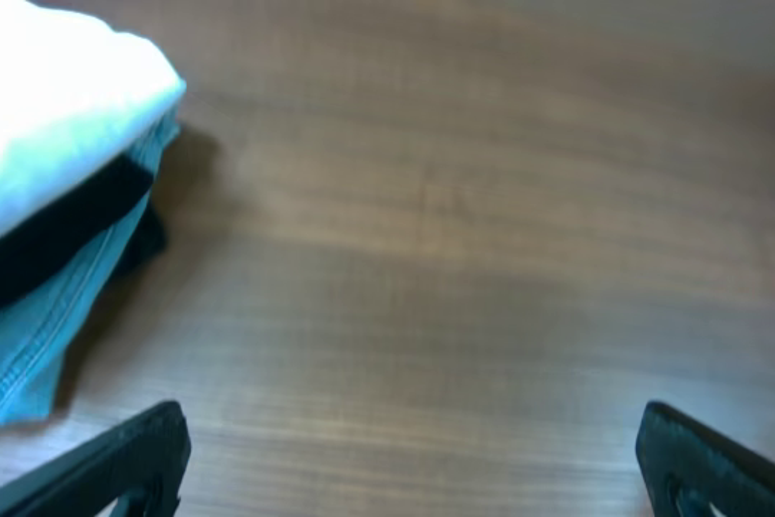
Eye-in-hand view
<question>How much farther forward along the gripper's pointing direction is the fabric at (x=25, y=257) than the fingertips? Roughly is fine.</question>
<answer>Approx. 0.15m.</answer>
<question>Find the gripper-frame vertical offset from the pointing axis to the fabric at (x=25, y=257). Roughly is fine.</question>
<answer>Down 0.04m.</answer>
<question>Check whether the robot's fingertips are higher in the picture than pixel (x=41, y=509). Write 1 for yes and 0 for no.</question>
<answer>1.</answer>
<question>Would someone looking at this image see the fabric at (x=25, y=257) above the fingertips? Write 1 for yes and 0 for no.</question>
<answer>1.</answer>
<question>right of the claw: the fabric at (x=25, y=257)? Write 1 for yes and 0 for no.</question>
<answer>0</answer>
